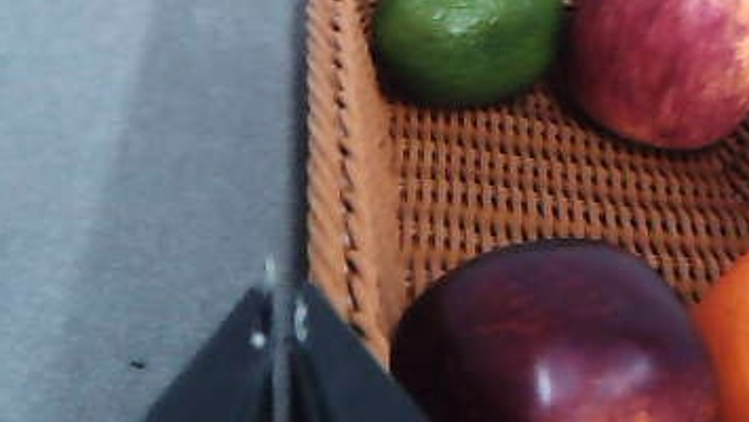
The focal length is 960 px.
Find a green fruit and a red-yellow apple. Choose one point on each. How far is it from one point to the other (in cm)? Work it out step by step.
Green fruit: pixel (467, 22), depth: about 33.3 cm
Red-yellow apple: pixel (678, 30), depth: about 32.6 cm
Gap in the image plane: about 7.0 cm
Depth gap = 33.3 - 32.6 = 0.7 cm
Total distance = sqrt(gap in the image plane^2 + depth gap^2) = sqrt(7.0^2 + 0.7^2) = 7.0 cm
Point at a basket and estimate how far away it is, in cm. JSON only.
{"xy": [416, 188], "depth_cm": 32.1}
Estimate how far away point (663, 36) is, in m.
0.328
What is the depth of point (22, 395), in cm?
24.4
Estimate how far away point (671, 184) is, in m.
0.348
